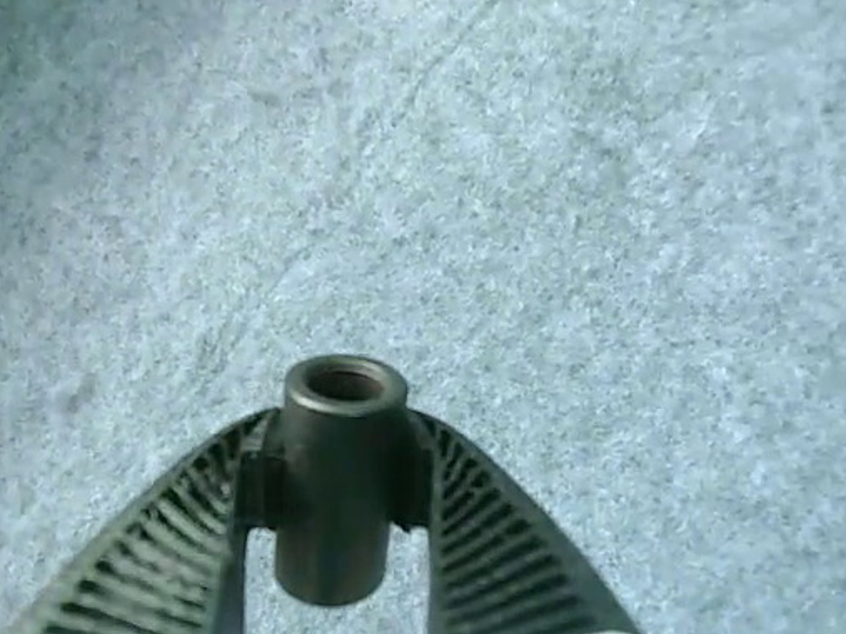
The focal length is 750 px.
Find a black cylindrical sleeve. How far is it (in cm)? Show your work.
Position in the image: (337, 476)
Edges: (339, 355), (347, 602)
Span in pixels = sqrt((347 - 339)^2 + (602 - 355)^2) = 247 px
Physical span: about 4.0 cm
Distance = focal length * physical span / span in pixels = 750 * 4.0 / 247 = 12.1 cm
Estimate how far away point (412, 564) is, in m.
0.22
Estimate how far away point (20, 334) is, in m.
0.28
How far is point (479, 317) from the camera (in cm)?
23.0
